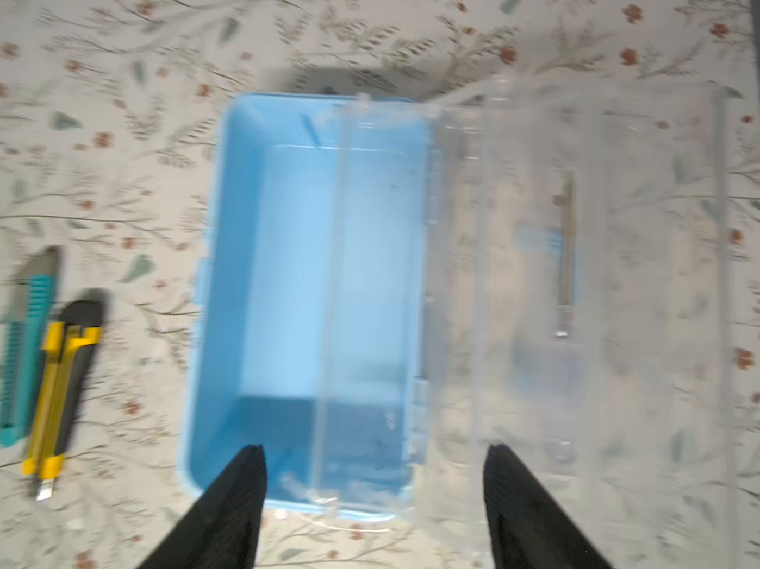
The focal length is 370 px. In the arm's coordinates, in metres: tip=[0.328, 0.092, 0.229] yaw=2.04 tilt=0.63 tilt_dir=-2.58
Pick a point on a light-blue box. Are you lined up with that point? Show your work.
Light-blue box: at (307, 289)
Where the gripper would land if lowered vertically: (389, 365)
Error right in the image ≈ -0.072 m
Error up in the image ≈ 0.060 m
Image right, in the arm's axes = (cos(yaw), sin(yaw)) = (cos(2.04), sin(2.04)) = (-0.452, 0.892)
Image up, in the arm's axes = (-sin(yaw), cos(yaw)) = (-0.892, -0.452)
Move = error right × image right + error up × image up = -0.072 × (-0.452, 0.892) + 0.060 × (-0.892, -0.452) = (-0.021, -0.091) m
Target = tip + move = (0.328, 0.092) + (-0.021, -0.091) = (0.307, 0.001) m
Distance to move = √((-0.021)² + (-0.091)²) = 0.093 m
Lined up (within 0.02 m)? 0.093 ≥ 0.02, so no
